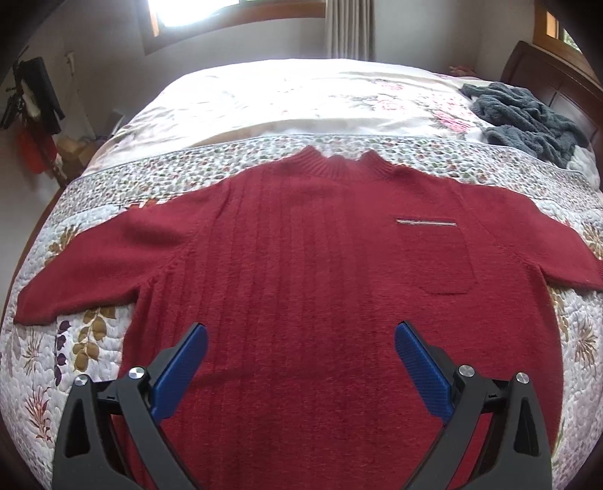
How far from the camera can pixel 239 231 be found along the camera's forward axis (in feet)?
0.808

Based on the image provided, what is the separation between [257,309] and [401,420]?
6.08 inches

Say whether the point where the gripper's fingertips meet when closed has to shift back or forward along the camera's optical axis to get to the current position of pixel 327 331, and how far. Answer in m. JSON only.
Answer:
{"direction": "forward", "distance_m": 0.051}

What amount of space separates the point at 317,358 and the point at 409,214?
19.9cm

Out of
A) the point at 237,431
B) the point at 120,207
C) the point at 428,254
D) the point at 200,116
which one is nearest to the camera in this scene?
the point at 237,431

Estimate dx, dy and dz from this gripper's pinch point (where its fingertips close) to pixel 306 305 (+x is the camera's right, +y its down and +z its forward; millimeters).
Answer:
(5, 7, 67)

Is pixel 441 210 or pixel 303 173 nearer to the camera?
pixel 441 210

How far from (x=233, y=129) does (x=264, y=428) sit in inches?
19.80

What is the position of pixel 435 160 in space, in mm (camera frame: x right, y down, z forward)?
(241, -173, 342)

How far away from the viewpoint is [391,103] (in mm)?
501

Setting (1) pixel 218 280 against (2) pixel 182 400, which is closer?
(2) pixel 182 400

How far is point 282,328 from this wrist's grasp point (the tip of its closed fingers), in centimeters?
6.2

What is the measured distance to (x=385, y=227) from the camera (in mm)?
245

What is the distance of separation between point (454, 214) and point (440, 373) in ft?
0.854

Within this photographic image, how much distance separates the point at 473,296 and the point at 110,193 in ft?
1.967

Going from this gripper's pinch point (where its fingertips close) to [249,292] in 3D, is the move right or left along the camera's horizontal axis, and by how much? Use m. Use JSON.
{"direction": "left", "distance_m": 0.046}

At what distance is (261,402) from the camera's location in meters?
0.149

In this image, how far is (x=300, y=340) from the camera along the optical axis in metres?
0.179

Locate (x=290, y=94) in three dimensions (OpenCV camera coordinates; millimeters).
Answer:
(-34, -477, 563)

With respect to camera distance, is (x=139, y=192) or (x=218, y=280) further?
(x=139, y=192)

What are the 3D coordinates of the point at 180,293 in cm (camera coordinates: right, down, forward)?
(-11.8, 3.6, 20.3)

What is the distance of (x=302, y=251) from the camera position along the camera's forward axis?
224 millimetres

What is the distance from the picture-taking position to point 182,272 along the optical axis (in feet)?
0.715

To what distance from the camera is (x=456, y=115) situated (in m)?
0.474

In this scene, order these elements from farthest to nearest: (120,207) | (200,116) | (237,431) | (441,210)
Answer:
1. (200,116)
2. (120,207)
3. (441,210)
4. (237,431)

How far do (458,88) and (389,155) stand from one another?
811 mm

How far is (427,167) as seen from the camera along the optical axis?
0.335 metres
